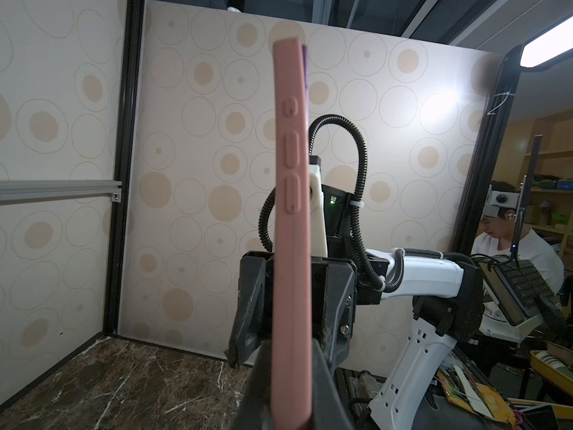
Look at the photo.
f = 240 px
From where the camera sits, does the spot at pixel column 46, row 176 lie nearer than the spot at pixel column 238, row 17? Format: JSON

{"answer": true}

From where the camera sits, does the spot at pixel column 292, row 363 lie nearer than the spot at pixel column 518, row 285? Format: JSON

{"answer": true}

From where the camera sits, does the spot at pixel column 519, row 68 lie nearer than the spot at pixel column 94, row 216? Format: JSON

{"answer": true}

